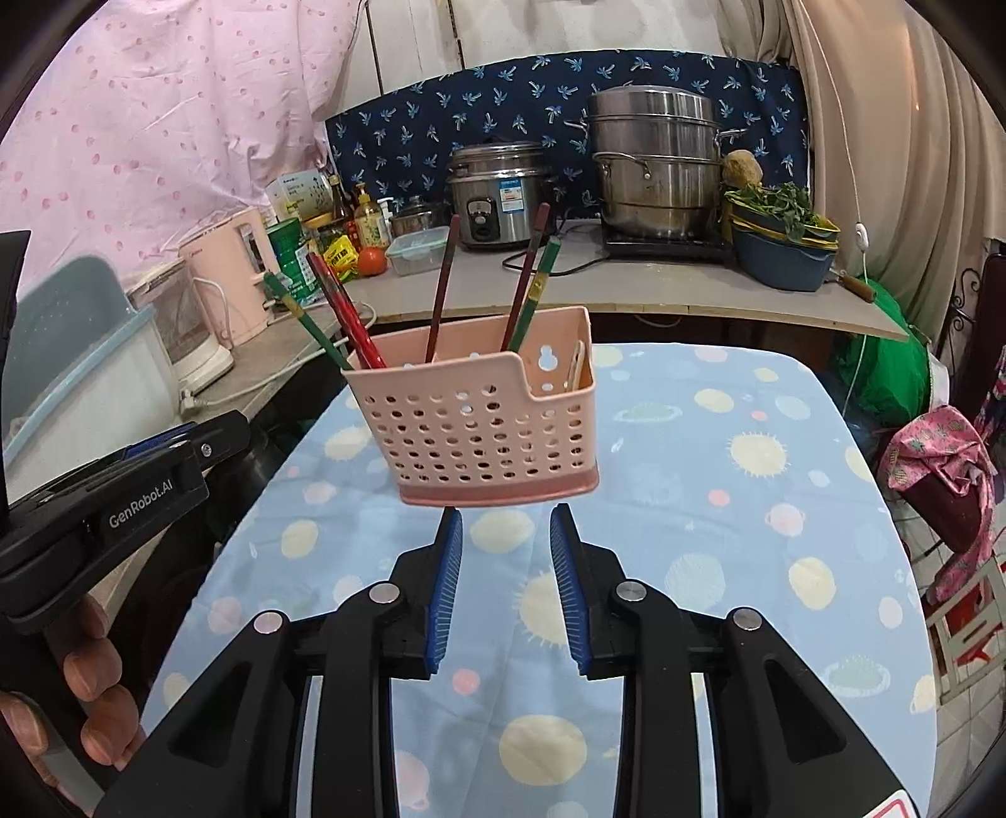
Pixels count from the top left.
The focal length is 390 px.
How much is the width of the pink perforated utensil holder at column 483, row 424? around 7.0 in
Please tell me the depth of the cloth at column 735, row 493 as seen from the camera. around 11.7 in
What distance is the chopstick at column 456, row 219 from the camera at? around 10.5 in
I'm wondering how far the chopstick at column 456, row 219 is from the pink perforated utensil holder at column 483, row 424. around 6.2 in
